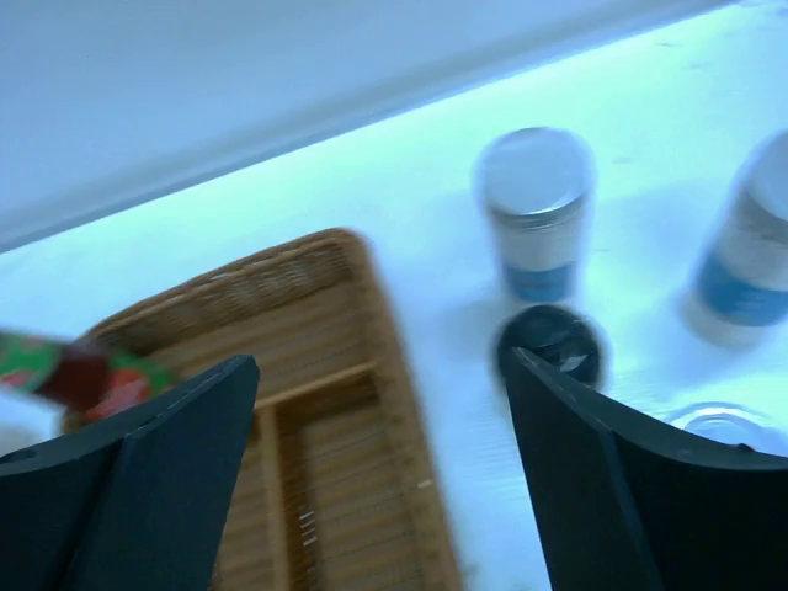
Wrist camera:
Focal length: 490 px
By how much, and which way, is the white cylinder off to the side of the gripper (inches)?
Right by 3.0 inches
What's the camera depth reading for the white cylinder (inches)?
9.7 inches
